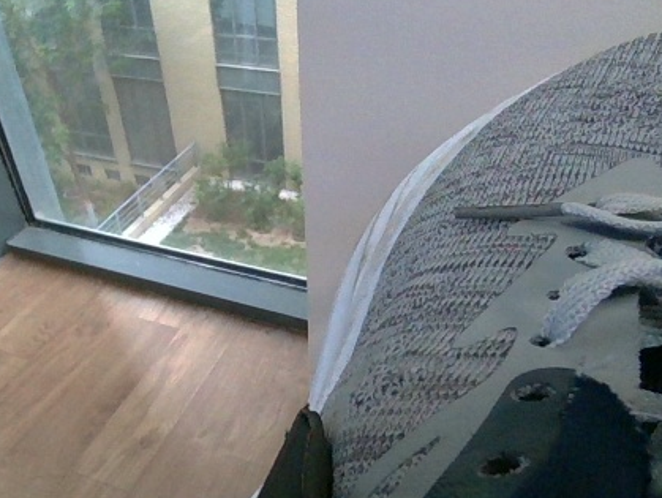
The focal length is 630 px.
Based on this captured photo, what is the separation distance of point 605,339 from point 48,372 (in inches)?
48.40

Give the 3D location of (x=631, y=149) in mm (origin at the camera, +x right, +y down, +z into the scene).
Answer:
(61, -20, 136)

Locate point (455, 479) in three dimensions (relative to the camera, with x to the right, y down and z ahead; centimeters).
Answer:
(1.3, 2.4, 6.4)

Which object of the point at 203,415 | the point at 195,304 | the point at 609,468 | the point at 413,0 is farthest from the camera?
the point at 195,304

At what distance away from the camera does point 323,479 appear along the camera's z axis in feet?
0.27

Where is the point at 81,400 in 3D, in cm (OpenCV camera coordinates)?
(-45.2, 27.4, 108.7)

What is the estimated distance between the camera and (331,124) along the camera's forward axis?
1.765 feet

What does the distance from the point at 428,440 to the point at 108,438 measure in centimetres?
105.3

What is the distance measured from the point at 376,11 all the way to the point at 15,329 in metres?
1.10

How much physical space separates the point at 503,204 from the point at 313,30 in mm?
406

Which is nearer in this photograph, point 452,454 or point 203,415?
point 452,454

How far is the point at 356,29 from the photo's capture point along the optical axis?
1.591 feet

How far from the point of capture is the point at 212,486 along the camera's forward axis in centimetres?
93.6

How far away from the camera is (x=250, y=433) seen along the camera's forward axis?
1019 millimetres

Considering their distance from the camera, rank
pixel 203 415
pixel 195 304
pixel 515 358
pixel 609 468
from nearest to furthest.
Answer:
pixel 609 468
pixel 515 358
pixel 203 415
pixel 195 304

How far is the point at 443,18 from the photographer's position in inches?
18.10

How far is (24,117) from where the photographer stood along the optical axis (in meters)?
1.43

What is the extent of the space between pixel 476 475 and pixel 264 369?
1120mm

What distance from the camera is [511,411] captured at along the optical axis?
70 millimetres

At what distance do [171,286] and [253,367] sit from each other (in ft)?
1.00

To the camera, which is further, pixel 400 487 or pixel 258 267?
pixel 258 267

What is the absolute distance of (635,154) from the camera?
0.14 meters
